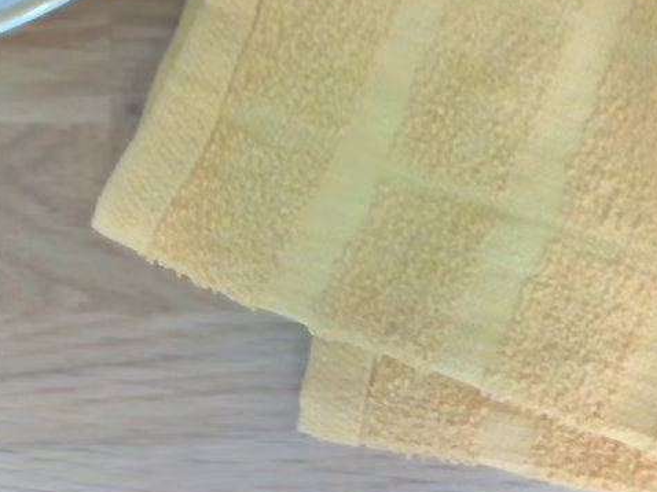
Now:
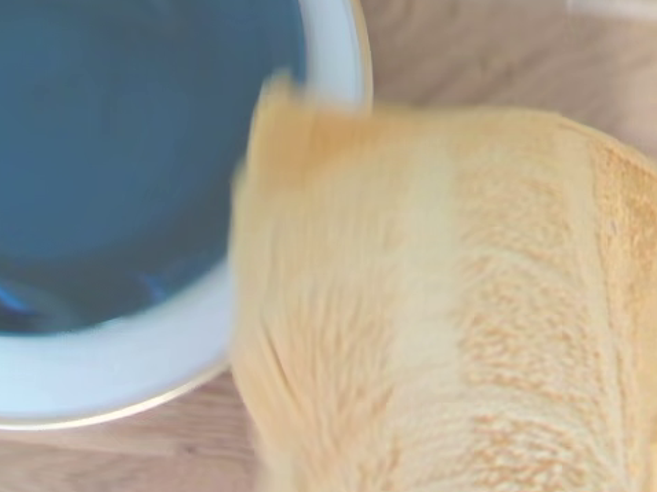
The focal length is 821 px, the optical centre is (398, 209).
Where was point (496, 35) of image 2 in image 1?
out of view
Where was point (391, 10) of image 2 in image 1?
out of view
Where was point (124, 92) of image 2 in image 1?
out of view
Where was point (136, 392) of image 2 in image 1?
out of view
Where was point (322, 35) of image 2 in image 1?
out of view
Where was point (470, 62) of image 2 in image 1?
out of view
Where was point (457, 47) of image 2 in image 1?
out of view
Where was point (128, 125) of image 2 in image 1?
out of view
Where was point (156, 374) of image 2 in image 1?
out of view
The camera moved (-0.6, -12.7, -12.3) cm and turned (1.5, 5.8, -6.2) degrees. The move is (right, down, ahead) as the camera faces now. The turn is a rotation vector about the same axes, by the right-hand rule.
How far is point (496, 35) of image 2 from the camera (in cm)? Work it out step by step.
Same point in image 1: out of view, so can't triangulate
Estimated depth: about 35.0 cm
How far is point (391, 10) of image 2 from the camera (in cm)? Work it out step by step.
Same point in image 1: out of view, so can't triangulate
Estimated depth: about 34.6 cm
